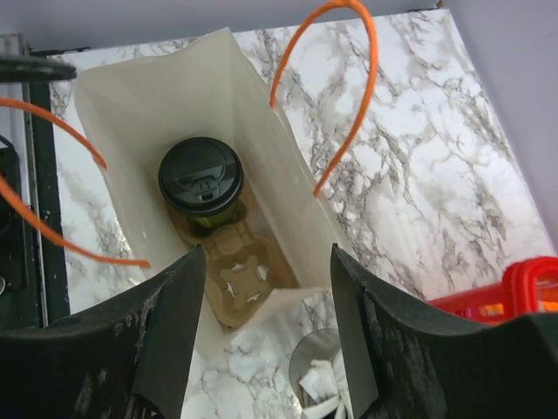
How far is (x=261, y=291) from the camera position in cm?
46.1

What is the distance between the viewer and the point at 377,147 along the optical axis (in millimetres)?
546

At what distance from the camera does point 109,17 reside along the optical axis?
530 mm

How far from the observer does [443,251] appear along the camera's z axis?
51.2 centimetres

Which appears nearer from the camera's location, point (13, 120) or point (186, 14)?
point (13, 120)

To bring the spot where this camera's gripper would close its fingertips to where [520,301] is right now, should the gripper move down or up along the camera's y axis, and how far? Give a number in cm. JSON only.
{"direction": "down", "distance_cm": 4.9}

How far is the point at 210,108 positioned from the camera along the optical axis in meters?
0.333

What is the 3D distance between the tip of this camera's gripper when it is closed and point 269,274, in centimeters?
32.1

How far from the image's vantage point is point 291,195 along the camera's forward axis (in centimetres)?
30.0

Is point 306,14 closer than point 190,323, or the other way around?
point 190,323

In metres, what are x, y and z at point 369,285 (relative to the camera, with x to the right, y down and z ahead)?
(0.025, 0.021, 0.098)

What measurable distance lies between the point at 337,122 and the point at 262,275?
27.0 centimetres

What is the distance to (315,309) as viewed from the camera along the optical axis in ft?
1.545

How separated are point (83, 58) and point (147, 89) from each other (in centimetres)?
36.7

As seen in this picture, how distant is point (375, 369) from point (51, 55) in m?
0.672

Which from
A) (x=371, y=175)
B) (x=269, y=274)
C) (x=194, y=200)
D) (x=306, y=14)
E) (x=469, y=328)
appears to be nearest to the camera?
(x=469, y=328)

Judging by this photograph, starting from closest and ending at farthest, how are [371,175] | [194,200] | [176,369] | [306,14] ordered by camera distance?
[176,369]
[194,200]
[371,175]
[306,14]

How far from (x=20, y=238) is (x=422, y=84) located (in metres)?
0.656

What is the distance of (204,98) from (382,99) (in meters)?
0.361

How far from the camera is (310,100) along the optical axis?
1.818 feet

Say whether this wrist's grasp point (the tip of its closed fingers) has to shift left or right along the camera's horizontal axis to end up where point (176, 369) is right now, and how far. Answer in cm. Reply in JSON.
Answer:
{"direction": "left", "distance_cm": 2.6}

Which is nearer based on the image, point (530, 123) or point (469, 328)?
point (469, 328)

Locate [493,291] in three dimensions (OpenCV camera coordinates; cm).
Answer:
(19.0, 7.2, 30.4)

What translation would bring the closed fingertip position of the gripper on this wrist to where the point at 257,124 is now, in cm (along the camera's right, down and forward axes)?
(-1.5, -9.7, 15.5)

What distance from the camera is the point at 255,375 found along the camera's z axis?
441 millimetres

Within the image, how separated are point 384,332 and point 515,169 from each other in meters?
0.622

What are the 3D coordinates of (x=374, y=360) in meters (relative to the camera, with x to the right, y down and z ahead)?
(0.022, 0.035, 0.080)
